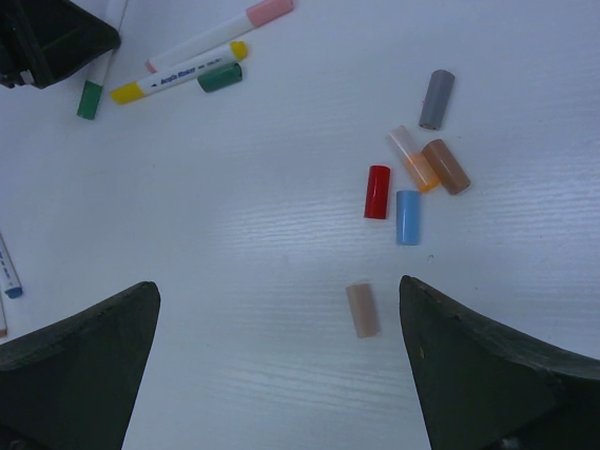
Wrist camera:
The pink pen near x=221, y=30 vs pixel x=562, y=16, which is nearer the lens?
pixel x=562, y=16
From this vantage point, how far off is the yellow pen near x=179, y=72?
30.3 centimetres
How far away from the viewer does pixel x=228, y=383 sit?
28.0 centimetres
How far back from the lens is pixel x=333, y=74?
26.3 centimetres
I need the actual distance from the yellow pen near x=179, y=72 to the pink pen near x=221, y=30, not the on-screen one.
4.3 centimetres
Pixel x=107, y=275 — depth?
33.2 centimetres
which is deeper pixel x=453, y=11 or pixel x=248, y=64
pixel x=248, y=64
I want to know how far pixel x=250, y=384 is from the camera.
27.4 centimetres
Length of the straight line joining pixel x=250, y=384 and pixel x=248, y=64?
21.7 centimetres
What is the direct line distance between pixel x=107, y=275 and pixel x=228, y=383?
13.6 centimetres
